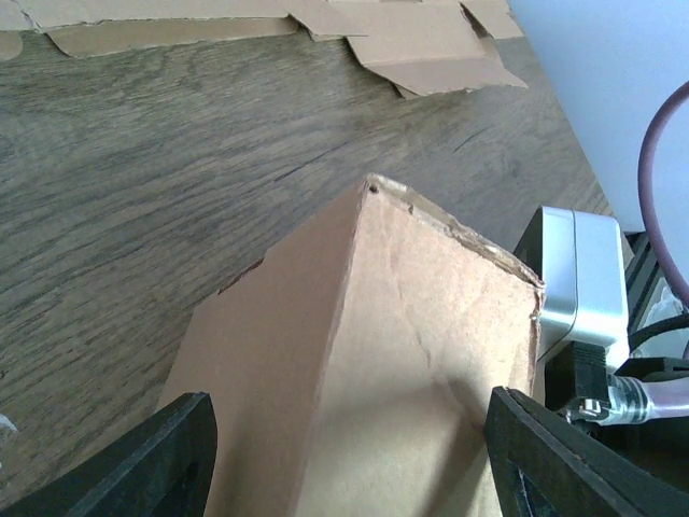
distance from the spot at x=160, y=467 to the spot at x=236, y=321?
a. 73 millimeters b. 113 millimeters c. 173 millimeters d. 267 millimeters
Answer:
a
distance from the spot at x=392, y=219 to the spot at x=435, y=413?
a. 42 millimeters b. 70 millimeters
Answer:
a
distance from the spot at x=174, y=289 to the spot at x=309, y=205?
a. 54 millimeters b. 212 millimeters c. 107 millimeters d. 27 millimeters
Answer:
c
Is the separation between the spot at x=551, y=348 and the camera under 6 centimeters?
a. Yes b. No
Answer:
b
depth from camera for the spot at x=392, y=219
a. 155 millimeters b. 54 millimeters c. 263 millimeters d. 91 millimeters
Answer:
d
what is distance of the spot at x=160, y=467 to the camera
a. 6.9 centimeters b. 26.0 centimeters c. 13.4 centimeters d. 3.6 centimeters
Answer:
a
